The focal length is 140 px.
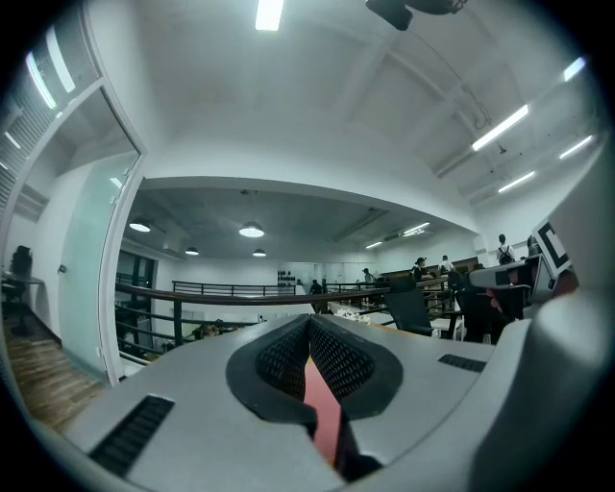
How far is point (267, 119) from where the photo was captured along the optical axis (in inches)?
65.96

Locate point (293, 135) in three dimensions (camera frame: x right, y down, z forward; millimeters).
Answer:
(-185, -1497, 1720)

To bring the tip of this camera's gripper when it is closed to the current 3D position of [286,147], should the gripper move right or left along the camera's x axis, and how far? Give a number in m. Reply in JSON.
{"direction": "left", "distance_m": 0.264}

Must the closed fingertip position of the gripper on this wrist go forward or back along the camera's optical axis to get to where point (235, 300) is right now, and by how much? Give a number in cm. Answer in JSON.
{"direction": "forward", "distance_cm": 98.8}

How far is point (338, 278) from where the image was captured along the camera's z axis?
236.72 inches

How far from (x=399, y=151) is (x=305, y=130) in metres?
1.99

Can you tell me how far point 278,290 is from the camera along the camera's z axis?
568.4 cm

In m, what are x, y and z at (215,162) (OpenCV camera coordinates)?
(-1.018, -0.903, 1.341)

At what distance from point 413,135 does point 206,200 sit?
487.4 cm

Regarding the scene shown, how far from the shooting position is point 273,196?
3342 mm

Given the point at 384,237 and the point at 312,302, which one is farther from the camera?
the point at 384,237

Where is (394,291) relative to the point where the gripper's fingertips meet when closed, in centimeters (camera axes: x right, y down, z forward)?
(88.3, 43.8, 120.4)

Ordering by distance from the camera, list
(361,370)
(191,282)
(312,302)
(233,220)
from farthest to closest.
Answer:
(191,282)
(233,220)
(312,302)
(361,370)

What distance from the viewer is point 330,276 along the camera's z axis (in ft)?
19.61

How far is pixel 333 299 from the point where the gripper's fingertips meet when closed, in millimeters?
1352

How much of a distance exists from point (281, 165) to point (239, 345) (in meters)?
1.78

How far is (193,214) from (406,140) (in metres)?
5.64

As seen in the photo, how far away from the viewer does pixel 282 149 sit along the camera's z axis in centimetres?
160.9

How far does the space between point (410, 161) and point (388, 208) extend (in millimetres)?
1516

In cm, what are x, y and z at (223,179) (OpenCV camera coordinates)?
(-89.7, -69.3, 135.9)

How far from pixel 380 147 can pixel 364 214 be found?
2.34 meters

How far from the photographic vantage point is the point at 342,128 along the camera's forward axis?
2038mm

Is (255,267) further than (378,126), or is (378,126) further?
(255,267)

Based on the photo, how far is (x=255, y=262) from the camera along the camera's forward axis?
5.63 m

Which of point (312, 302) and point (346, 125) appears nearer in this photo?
point (312, 302)

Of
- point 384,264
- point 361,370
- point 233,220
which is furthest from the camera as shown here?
point 384,264

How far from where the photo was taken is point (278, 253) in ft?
18.59
